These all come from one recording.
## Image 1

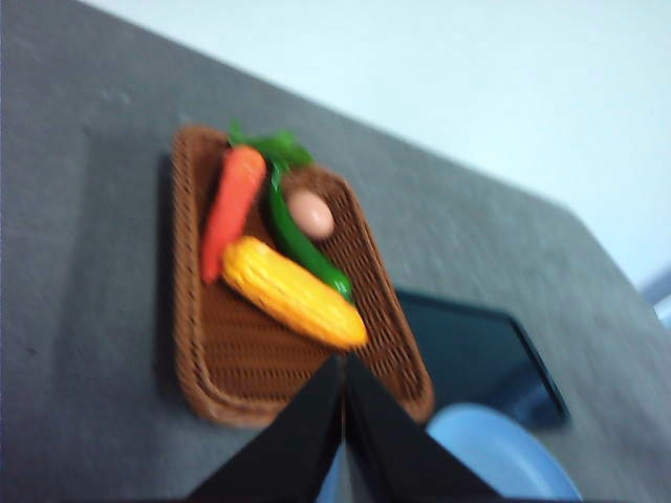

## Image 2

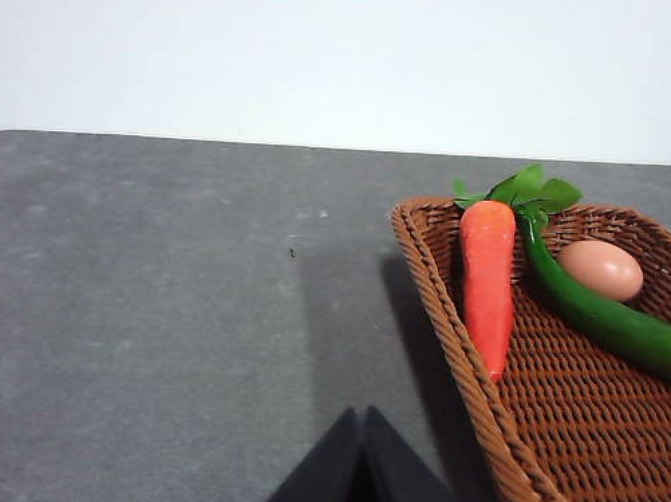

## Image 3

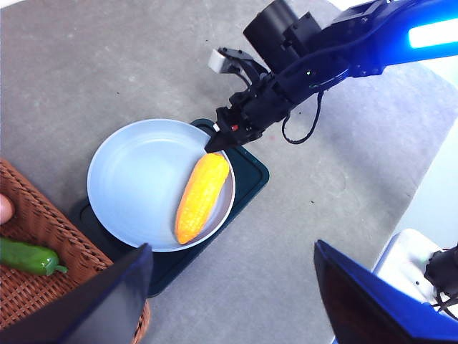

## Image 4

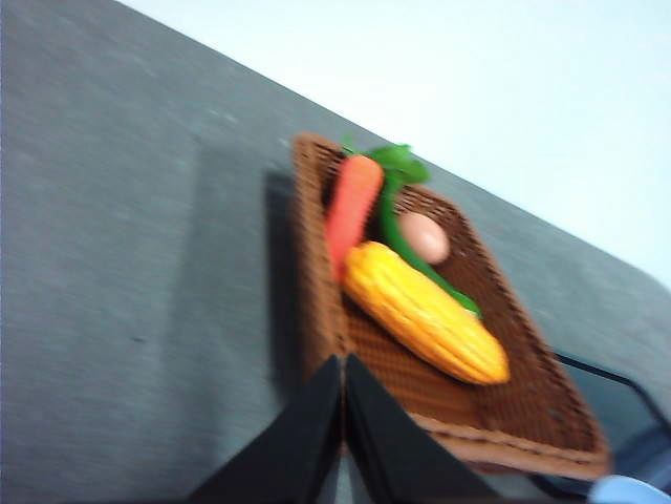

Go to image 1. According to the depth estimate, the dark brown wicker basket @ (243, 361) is 14 inches from the camera.
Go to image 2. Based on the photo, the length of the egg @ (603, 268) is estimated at 2 inches.
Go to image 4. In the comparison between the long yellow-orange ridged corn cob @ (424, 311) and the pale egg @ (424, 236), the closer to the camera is the long yellow-orange ridged corn cob.
